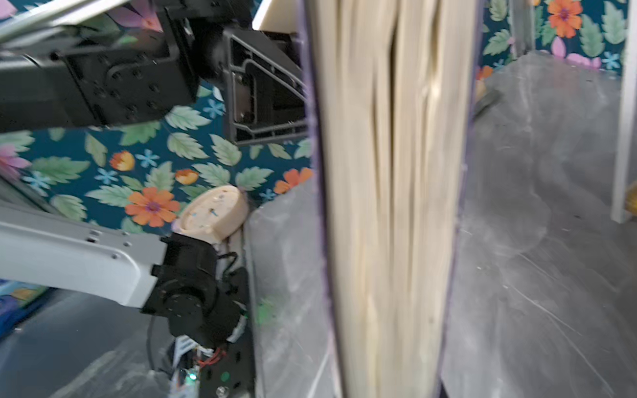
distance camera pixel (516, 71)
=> About 633 millimetres
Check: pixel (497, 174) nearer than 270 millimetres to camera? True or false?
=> False
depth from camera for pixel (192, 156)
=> About 715 millimetres
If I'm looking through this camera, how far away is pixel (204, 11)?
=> About 271 millimetres
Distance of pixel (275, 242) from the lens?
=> About 613 millimetres
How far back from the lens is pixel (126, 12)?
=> About 572 millimetres
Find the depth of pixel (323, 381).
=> About 403 millimetres
